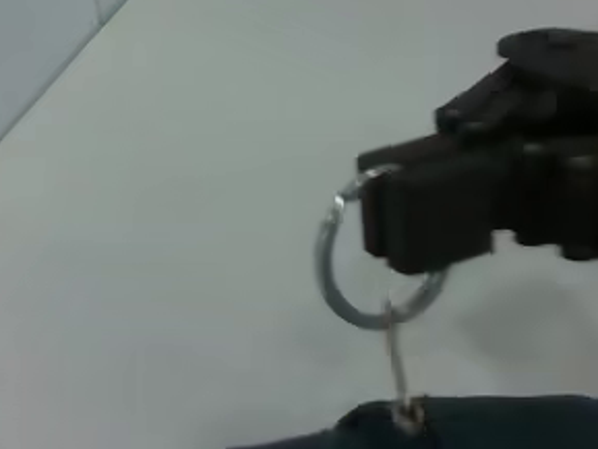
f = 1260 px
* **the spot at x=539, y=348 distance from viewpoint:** 48.1cm.
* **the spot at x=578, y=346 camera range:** 48.1cm.
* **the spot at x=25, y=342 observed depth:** 49.5cm.
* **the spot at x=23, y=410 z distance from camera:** 47.3cm.
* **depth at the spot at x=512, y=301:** 49.9cm.
